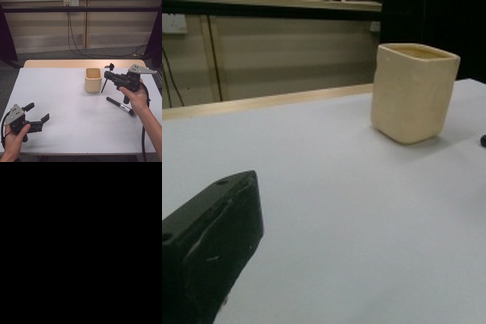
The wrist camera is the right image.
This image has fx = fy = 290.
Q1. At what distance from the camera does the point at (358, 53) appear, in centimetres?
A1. 177.3

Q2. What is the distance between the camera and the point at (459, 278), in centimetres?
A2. 19.7

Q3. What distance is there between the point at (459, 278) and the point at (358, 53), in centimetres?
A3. 174.8

